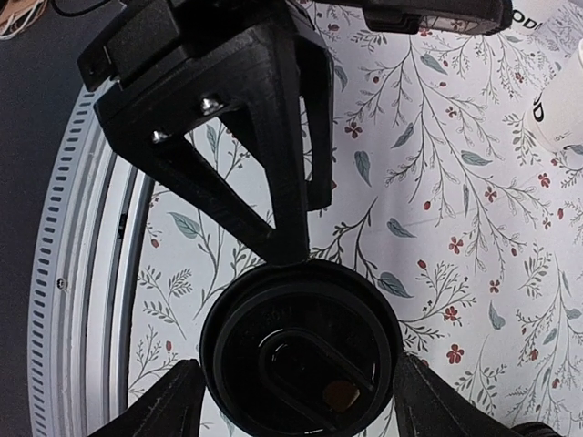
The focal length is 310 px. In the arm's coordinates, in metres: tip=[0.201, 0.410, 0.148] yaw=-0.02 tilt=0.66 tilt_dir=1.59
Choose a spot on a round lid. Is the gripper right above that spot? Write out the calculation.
Round lid: pixel (302, 343)
Spot straight below the gripper: (298, 360)
Gap right in the image ≈ 0.002 m
Gap up in the image ≈ 0.007 m
Image right, in the arm's axes = (cos(yaw), sin(yaw)) = (cos(-0.02), sin(-0.02)) = (1.000, -0.020)
Image up, in the arm's axes = (-sin(yaw), cos(yaw)) = (0.020, 1.000)
Move = gap right * image right + gap up * image up = 0.002 * (1.000, -0.020) + 0.007 * (0.020, 1.000) = (0.002, 0.007) m
Target = tip + move = (0.201, 0.410) + (0.002, 0.007) = (0.203, 0.417) m
Distance to move = sqrt(0.002^2 + 0.007^2) = 0.007 m
Lined up (within 0.02 m)? 0.007 < 0.02, so yes
